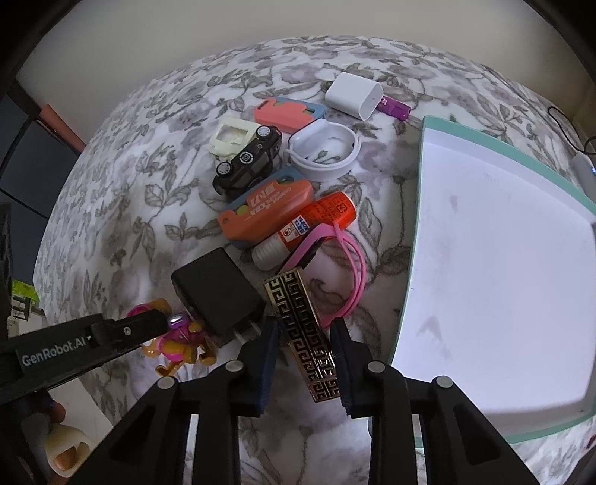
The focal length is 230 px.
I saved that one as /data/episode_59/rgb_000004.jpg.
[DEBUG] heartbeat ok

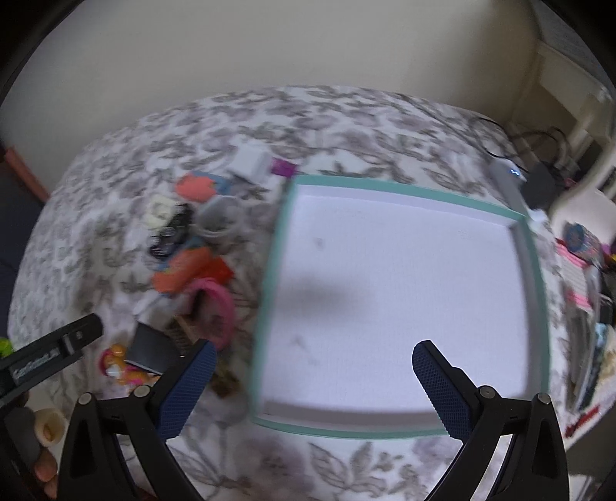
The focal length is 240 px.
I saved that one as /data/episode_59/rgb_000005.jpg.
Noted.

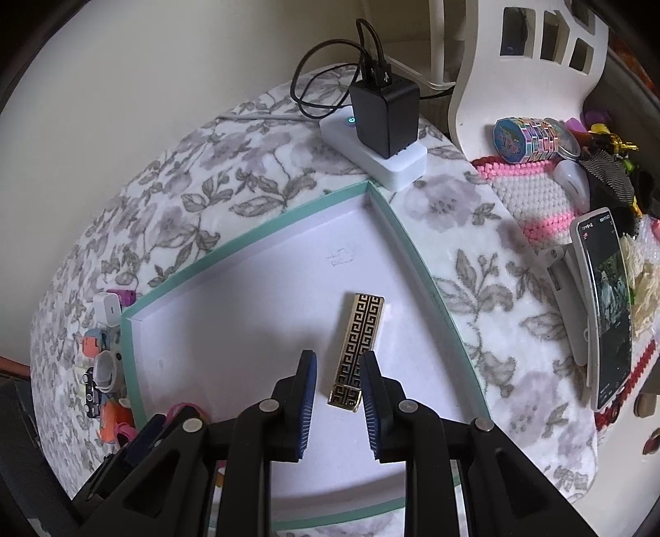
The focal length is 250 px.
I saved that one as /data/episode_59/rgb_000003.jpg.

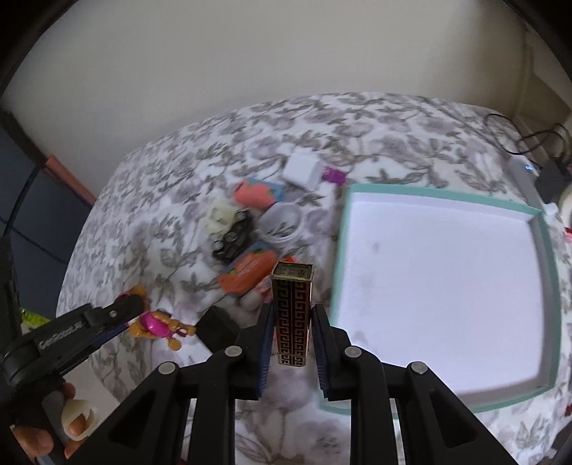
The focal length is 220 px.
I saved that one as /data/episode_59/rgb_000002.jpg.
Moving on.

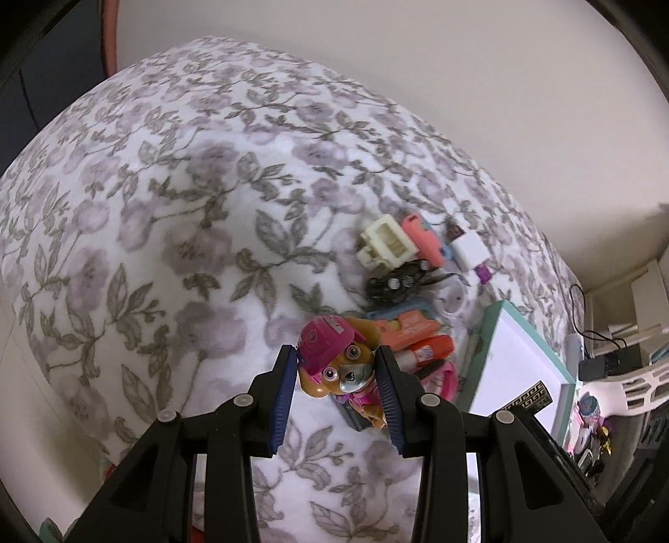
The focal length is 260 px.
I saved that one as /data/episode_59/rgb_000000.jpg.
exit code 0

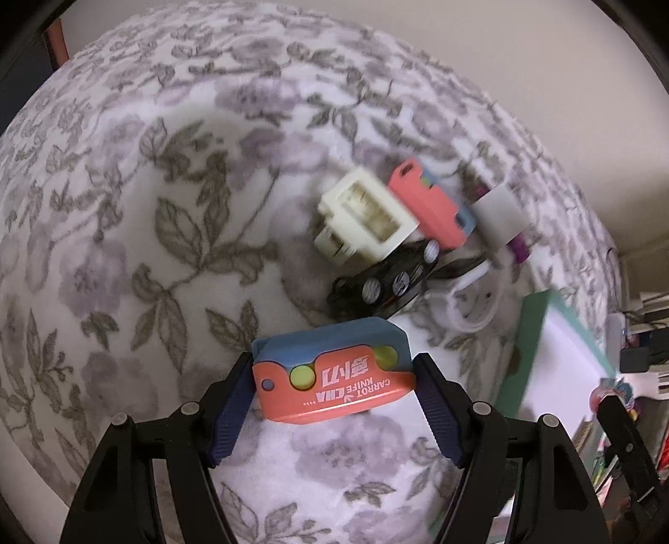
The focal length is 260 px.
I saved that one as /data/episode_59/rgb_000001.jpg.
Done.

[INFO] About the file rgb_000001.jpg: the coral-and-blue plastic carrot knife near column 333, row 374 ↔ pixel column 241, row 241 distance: 9.4 cm.
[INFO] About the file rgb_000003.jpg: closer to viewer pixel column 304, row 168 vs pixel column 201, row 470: Pixel column 201, row 470.
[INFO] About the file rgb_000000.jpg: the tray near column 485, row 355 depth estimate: 24.1 cm.
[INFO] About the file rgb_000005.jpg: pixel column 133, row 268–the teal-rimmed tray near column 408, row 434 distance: 34.1 cm.
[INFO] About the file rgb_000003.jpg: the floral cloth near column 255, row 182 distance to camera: 25.2 cm.
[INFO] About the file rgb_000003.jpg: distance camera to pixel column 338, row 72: 30.6 cm.
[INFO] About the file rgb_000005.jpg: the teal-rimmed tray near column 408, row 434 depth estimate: 14.1 cm.
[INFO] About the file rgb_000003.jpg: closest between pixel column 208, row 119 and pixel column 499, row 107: Pixel column 499, row 107.
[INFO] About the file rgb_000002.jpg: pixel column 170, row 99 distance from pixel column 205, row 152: 30.0 cm.
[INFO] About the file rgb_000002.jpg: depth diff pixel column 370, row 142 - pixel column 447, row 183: 6.3 cm.
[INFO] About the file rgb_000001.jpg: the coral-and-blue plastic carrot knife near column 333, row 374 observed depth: 10.2 cm.
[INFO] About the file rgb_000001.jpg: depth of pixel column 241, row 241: 14.9 cm.
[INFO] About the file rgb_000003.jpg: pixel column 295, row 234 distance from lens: 21.6 cm.
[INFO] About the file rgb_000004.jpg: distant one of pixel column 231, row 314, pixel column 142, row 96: Pixel column 142, row 96.
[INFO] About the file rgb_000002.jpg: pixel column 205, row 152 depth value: 41.4 cm.
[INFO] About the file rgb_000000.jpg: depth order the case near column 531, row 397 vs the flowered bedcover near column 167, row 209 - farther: The flowered bedcover.
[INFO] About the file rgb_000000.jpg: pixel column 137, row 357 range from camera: 16.7 cm.
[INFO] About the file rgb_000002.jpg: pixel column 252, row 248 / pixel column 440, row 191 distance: 22.8 cm.
